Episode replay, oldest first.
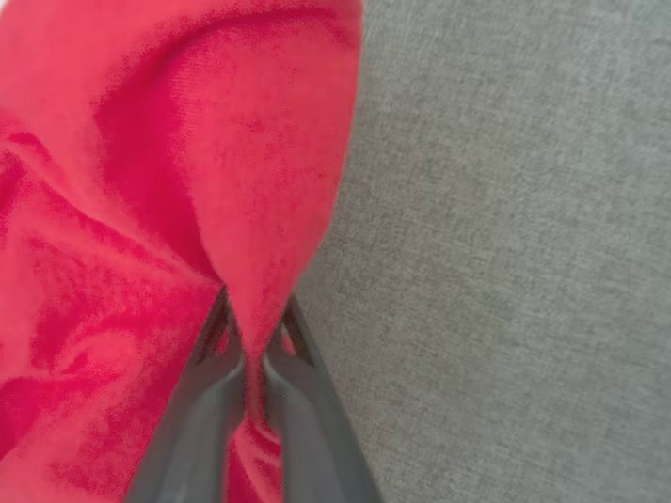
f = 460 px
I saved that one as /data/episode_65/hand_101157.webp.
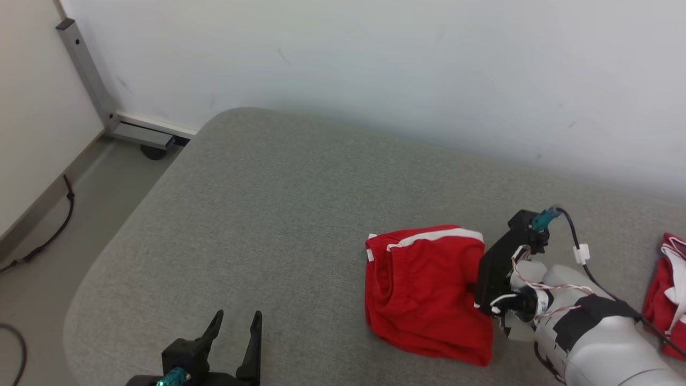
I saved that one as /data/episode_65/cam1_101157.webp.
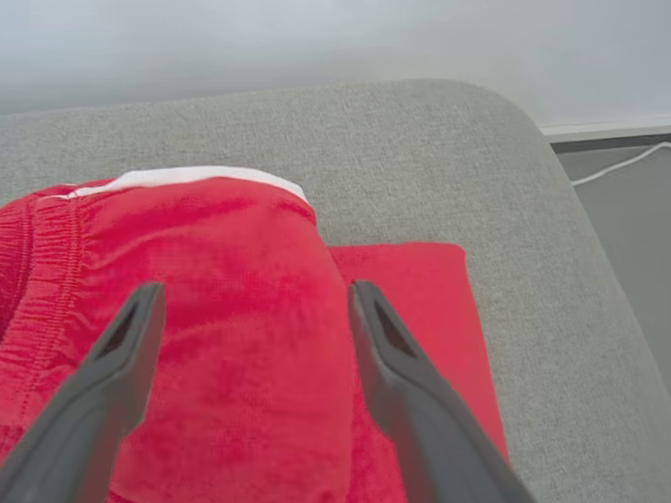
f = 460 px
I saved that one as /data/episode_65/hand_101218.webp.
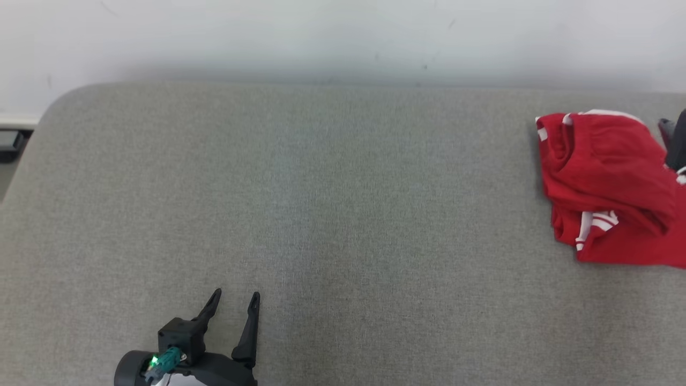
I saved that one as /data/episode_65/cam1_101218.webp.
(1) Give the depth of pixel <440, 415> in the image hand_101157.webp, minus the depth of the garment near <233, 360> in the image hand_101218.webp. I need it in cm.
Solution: -5.1cm
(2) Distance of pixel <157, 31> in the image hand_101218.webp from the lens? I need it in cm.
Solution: 37.7cm
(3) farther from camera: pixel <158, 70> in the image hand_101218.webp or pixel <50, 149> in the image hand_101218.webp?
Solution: pixel <158, 70> in the image hand_101218.webp
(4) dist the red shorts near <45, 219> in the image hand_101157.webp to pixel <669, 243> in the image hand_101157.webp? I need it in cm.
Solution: 13.7cm
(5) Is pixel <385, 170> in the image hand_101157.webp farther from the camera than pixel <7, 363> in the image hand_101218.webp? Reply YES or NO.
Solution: NO
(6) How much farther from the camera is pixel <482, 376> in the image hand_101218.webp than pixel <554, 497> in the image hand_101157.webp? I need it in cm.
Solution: 12.3cm
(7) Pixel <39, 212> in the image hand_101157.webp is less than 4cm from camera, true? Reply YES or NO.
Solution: NO
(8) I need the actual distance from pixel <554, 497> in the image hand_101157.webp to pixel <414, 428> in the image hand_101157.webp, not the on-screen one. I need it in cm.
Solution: 3.5cm
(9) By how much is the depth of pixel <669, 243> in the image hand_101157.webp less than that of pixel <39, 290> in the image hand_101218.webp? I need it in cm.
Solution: 4.6cm
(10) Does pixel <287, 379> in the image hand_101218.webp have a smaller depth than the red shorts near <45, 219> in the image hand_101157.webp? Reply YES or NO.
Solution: NO
